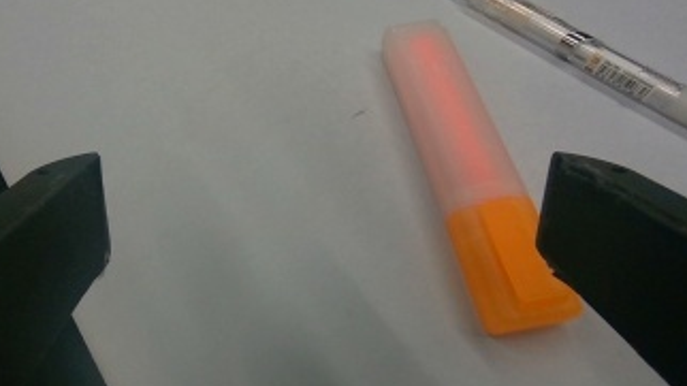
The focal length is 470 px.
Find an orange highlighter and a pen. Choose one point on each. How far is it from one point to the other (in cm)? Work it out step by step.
Orange highlighter: pixel (470, 175), depth ≈ 14.9 cm
Pen: pixel (598, 65), depth ≈ 18.0 cm
Offset across the image ≈ 7.5 cm
Depth offset = 18.0 - 14.9 = 3.1 cm
Distance = sqrt(offset across the image^2 + depth offset^2) = sqrt(7.5^2 + 3.1^2) = 8.1 cm
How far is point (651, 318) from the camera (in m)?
0.071
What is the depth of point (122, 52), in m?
0.201
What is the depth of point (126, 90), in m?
0.190
